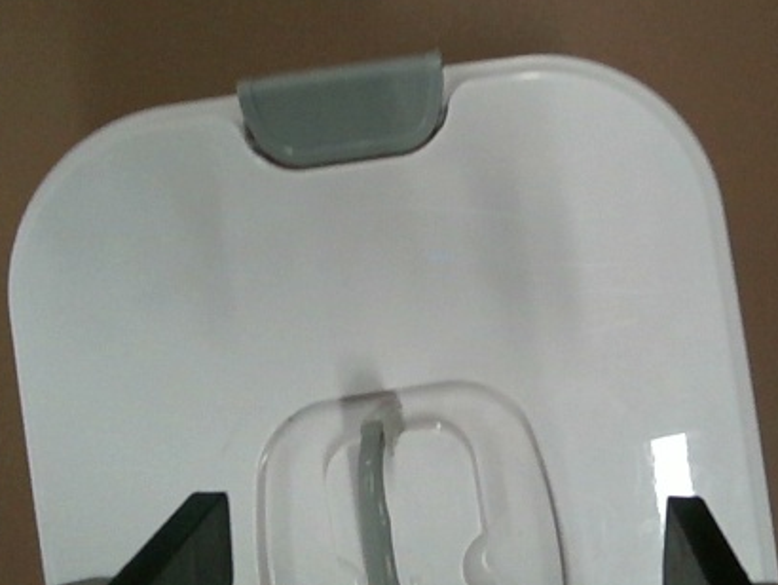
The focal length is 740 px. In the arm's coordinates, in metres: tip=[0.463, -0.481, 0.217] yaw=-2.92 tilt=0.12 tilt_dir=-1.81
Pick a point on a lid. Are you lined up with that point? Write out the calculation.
Lid: at (446, 361)
Spot straight below the gripper: (450, 453)
Offset right in the image ≈ 0.000 m
Offset up in the image ≈ 0.030 m
Image right, in the arm's axes = (cos(yaw), sin(yaw)) = (cos(-2.92), sin(-2.92)) = (-0.976, -0.220)
Image up, in the arm's axes = (-sin(yaw), cos(yaw)) = (0.220, -0.976)
Move = offset right × image right + offset up × image up = 0.000 × (-0.976, -0.220) + 0.030 × (0.220, -0.976) = (0.007, -0.029) m
Target = tip + move = (0.463, -0.481) + (0.007, -0.029) = (0.470, -0.510) m
Length of the move = √(0.007² + (-0.029)²) = 0.030 m
Lined up (within 0.02 m)? 0.030 ≥ 0.02, so no
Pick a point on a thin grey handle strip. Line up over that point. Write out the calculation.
Thin grey handle strip: at (370, 490)
Spot straight below the gripper: (450, 453)
Offset right in the image ≈ -0.025 m
Offset up in the image ≈ -0.012 m
Image right, in the arm's axes = (cos(yaw), sin(yaw)) = (cos(-2.92), sin(-2.92)) = (-0.976, -0.220)
Image up, in the arm's axes = (-sin(yaw), cos(yaw)) = (0.220, -0.976)
Move = offset right × image right + offset up × image up = -0.025 × (-0.976, -0.220) + (-0.012) × (0.220, -0.976) = (0.022, 0.017) m
Target = tip + move = (0.463, -0.481) + (0.022, 0.017) = (0.485, -0.464) m
Length of the move = √(0.022² + 0.017²) = 0.028 m
Lined up to begin with (within 0.02 m)? 0.028 ≥ 0.02, so no
